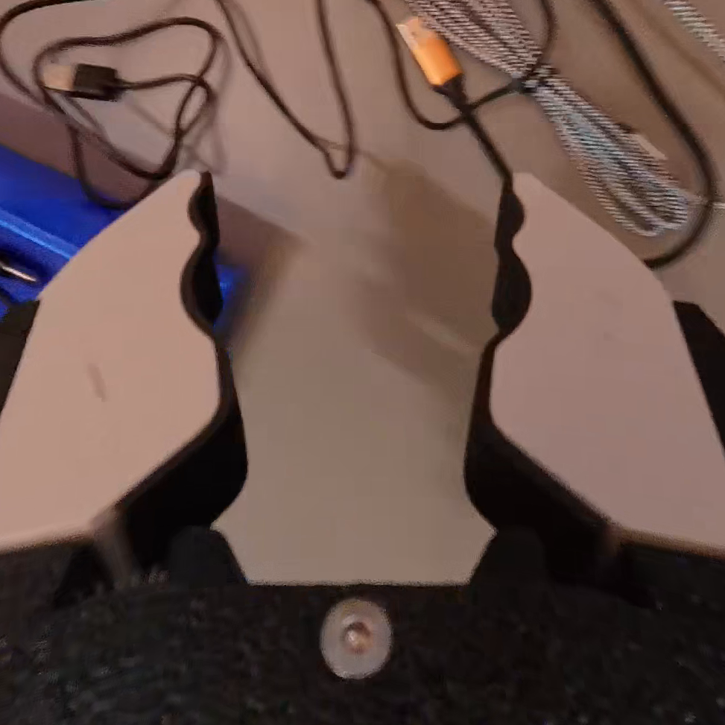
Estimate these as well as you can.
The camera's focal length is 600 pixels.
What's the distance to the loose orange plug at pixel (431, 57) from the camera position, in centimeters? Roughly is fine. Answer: Estimated at 23 cm.
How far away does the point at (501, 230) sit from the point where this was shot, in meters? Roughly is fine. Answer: It's 0.10 m away.
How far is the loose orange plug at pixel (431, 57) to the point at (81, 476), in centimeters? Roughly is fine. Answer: ~22 cm
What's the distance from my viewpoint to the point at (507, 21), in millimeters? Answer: About 225 mm.
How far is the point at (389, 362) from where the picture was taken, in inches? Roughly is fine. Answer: The point at (389, 362) sits about 11 in away.
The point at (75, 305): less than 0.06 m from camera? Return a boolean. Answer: False
